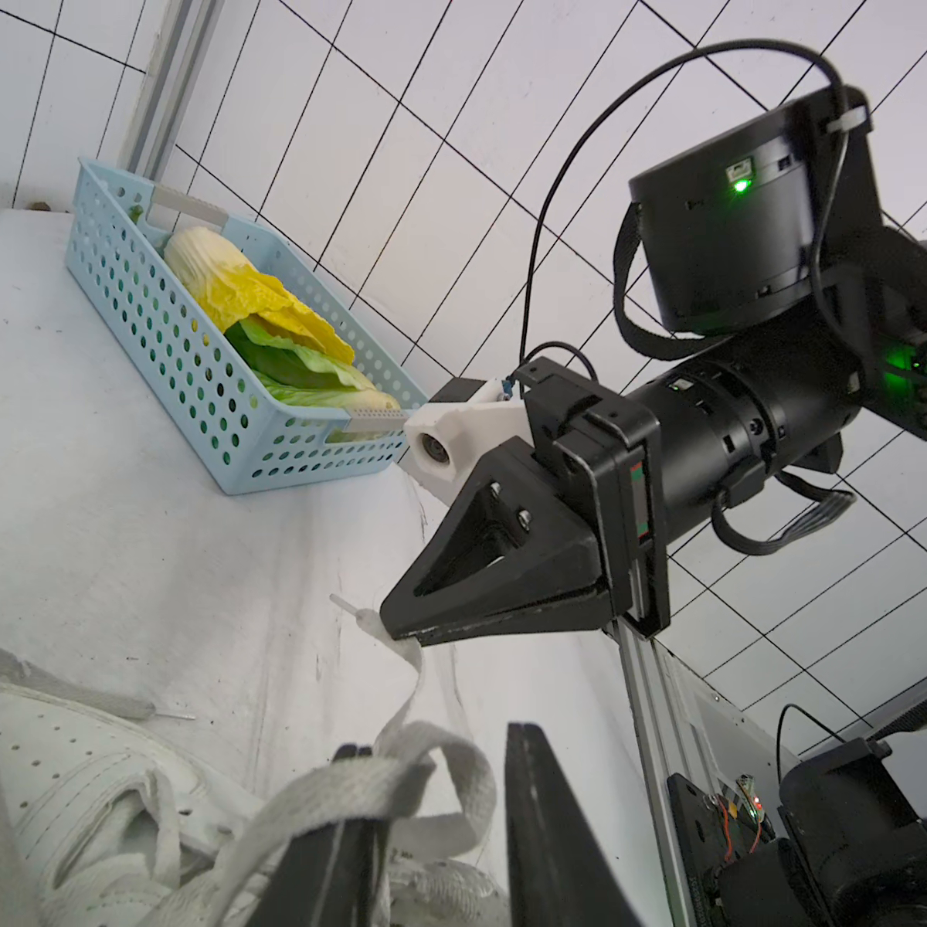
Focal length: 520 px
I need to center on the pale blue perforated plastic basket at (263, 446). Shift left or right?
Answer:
left
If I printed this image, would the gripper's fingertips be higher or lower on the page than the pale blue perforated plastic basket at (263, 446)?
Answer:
lower
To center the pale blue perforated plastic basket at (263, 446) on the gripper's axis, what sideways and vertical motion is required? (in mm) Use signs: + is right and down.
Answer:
[-93, 50]
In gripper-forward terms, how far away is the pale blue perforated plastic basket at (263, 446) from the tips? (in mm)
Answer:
238
